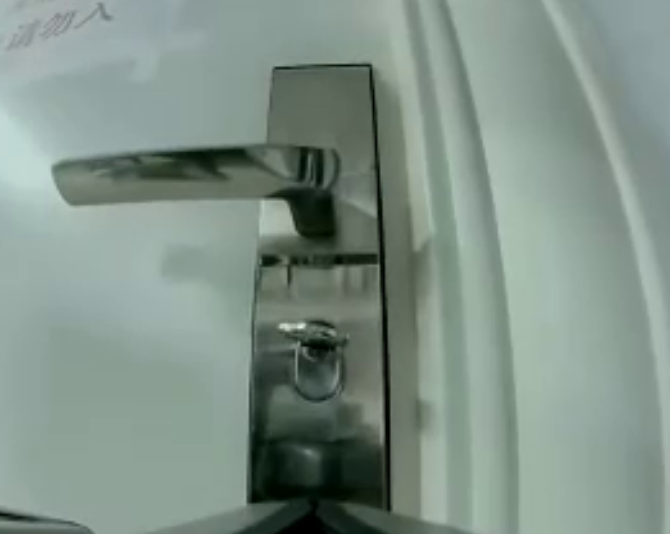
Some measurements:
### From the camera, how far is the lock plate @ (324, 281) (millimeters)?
193 millimeters

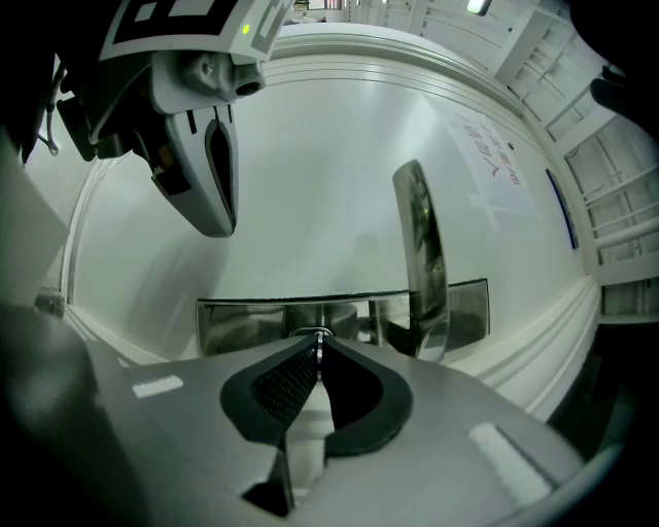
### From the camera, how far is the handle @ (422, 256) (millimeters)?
81 millimeters

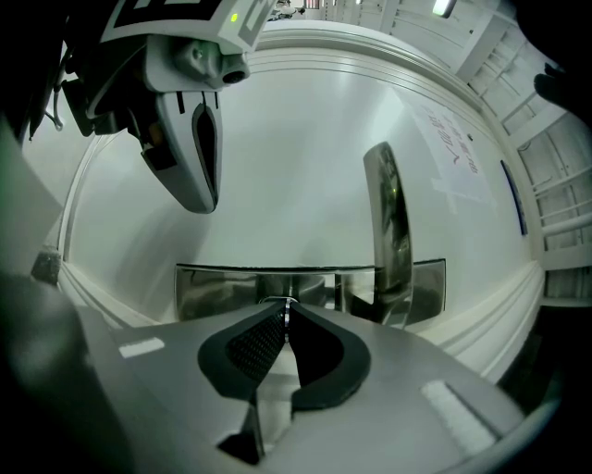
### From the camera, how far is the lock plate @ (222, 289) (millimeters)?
122 millimeters

